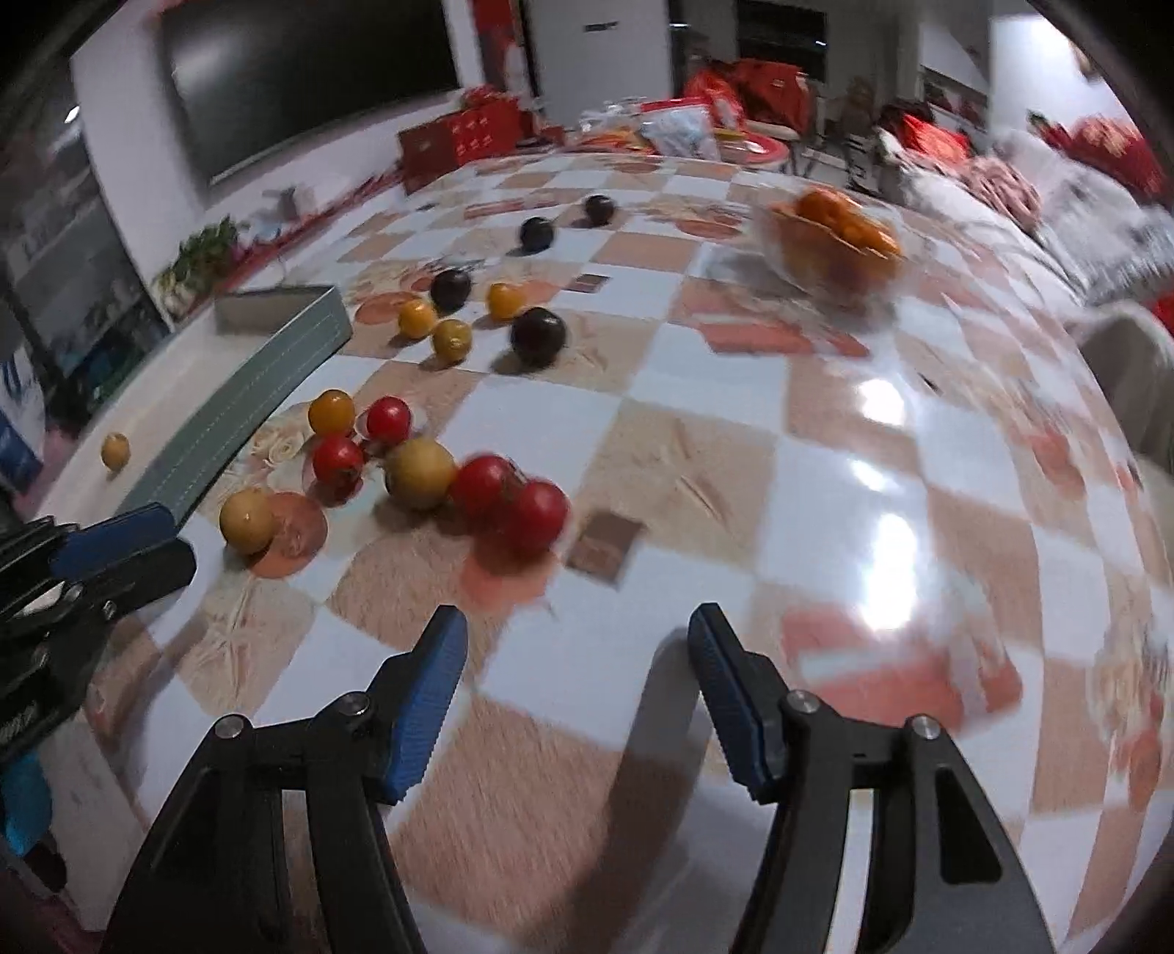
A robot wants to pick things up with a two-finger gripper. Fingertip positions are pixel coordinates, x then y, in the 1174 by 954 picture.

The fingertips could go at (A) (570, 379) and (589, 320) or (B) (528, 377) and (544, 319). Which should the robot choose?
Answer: B

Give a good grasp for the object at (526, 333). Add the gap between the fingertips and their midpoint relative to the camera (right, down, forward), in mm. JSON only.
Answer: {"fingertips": [[491, 342], [594, 344]], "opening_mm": 51, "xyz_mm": [-16, -74, 201]}

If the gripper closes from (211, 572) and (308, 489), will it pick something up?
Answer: Yes

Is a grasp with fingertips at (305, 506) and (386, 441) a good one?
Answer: No

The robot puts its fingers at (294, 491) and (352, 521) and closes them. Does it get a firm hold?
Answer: No

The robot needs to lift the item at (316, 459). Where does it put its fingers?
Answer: [[302, 494], [390, 459]]

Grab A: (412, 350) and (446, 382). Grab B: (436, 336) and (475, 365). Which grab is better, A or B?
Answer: B

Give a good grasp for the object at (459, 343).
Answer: [[427, 366], [486, 334]]

